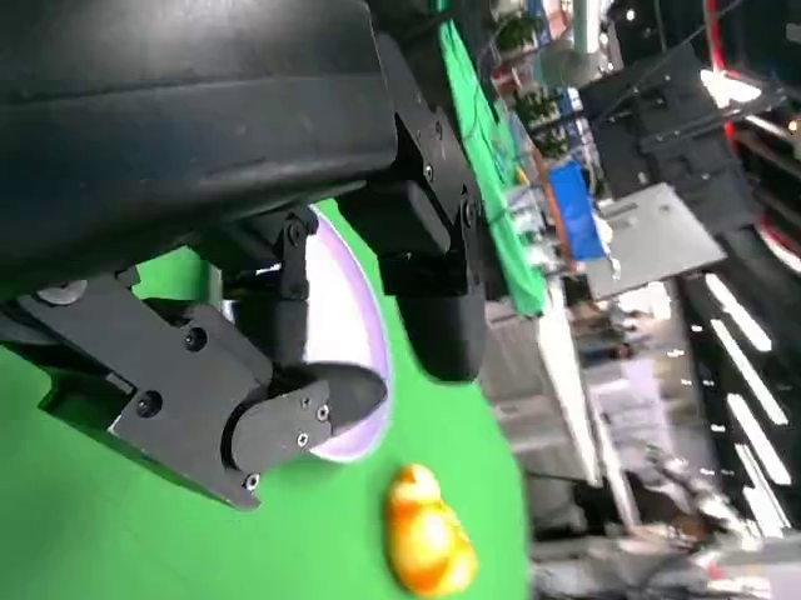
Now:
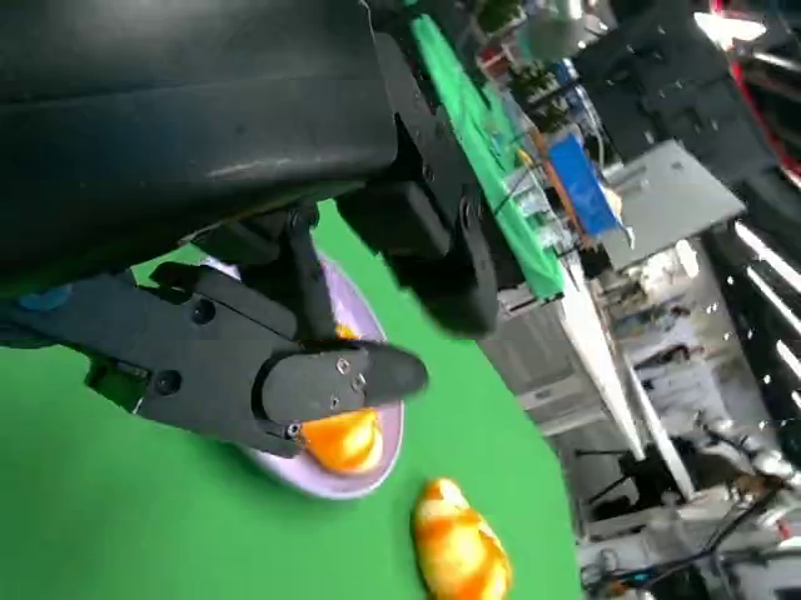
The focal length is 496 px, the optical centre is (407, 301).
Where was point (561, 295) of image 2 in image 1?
[540, 315]
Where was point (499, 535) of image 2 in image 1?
[465, 528]
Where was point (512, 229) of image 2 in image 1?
[504, 242]
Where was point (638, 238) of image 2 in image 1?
[624, 269]
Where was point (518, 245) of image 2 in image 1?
[508, 259]
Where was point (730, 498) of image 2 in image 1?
[667, 535]
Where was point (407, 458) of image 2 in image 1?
[386, 440]
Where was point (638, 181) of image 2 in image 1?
[627, 218]
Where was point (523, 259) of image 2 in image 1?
[510, 274]
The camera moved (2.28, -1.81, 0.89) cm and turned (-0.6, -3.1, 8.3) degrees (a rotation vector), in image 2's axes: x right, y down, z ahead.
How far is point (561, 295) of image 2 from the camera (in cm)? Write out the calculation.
In image 1: (540, 315)
Lens distortion: small
With the camera's turn undone = (540, 315) rotated by (0.6, 3.1, -8.3) degrees = (569, 288)
Disparity in x = 569 − 561 = 8 px, too small to triangulate
Estimated depth ≈ 117.6 cm
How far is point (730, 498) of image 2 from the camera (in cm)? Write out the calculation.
In image 1: (667, 535)
Lens distortion: small
With the camera's turn undone = (667, 535) rotated by (0.6, 3.1, -8.3) degrees = (733, 493)
Disparity in y = 493 − 498 = -5 px, too small to triangulate
Estimated depth ≈ 227.9 cm
